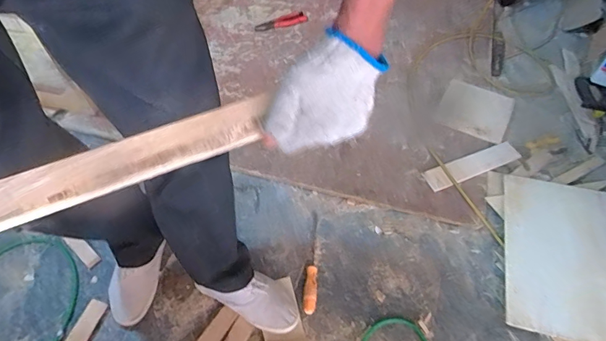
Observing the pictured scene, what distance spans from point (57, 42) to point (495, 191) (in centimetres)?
92.1

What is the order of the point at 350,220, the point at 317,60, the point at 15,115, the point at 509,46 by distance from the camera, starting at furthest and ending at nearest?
1. the point at 509,46
2. the point at 350,220
3. the point at 15,115
4. the point at 317,60

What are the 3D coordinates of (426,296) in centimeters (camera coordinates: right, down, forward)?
(26.4, 27.0, 84.7)

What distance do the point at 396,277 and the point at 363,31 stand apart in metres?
0.642

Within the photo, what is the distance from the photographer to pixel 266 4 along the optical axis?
147.8 cm

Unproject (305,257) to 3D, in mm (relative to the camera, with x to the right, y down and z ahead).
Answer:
(5, 200, 907)

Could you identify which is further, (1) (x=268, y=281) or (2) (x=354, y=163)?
(2) (x=354, y=163)

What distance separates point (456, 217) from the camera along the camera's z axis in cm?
93.5

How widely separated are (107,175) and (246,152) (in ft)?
2.320

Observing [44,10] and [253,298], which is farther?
[253,298]

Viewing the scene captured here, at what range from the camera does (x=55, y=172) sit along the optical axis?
0.349m

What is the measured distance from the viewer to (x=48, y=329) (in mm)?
831

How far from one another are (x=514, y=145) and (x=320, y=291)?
65.5cm

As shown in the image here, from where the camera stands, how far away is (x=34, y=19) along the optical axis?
17.20 inches

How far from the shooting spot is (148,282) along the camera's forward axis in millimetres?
823

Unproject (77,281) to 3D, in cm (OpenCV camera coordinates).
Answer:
(-50.6, 24.9, 89.3)

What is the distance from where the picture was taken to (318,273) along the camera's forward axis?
0.884 m

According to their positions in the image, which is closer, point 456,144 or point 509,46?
point 456,144

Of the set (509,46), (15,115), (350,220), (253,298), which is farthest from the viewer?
(509,46)

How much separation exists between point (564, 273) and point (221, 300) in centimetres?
71.2

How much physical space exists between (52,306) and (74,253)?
0.382 feet

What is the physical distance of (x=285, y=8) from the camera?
1.460m

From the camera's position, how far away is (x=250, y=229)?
95.3 centimetres
